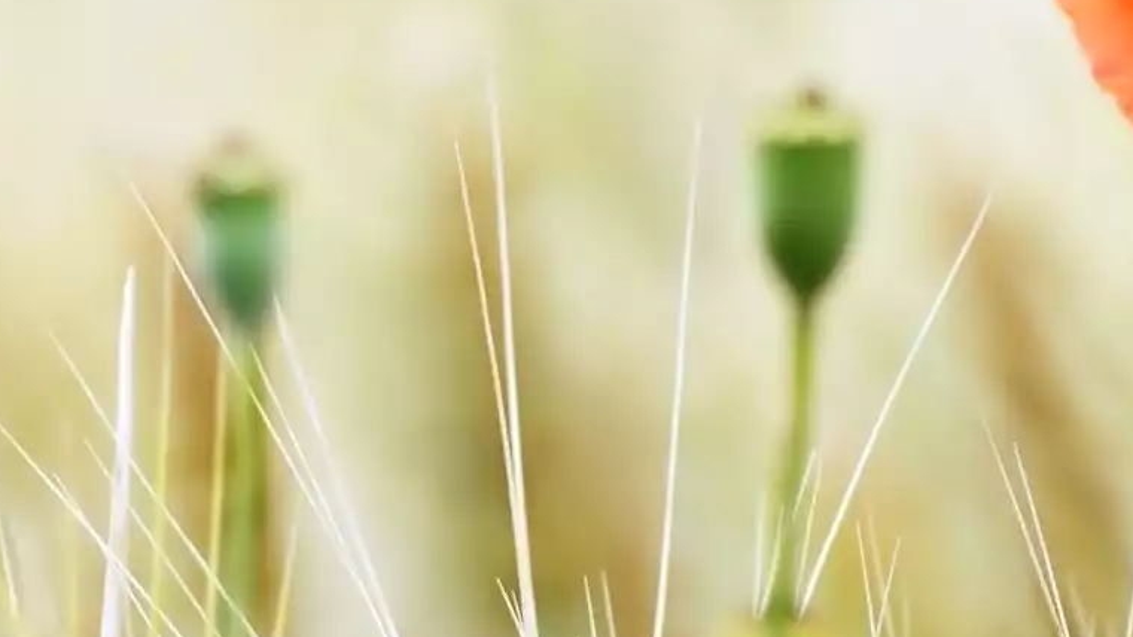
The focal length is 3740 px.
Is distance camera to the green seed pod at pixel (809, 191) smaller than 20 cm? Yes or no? No.
